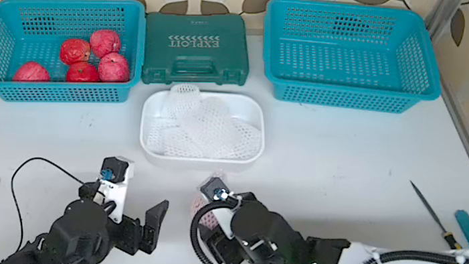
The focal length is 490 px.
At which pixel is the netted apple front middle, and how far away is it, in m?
(73, 51), 1.117 m
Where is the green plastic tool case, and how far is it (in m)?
(178, 48), 1.134 m
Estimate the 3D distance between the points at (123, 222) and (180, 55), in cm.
48.2
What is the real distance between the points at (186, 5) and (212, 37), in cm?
11.8
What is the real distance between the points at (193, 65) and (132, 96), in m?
0.159
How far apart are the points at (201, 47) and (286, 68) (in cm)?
21.1
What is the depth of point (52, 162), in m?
0.696
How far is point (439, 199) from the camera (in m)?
0.945
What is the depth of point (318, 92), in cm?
103.0
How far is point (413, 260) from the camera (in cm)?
53.8
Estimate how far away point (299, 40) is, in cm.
120.4
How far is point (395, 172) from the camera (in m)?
0.982
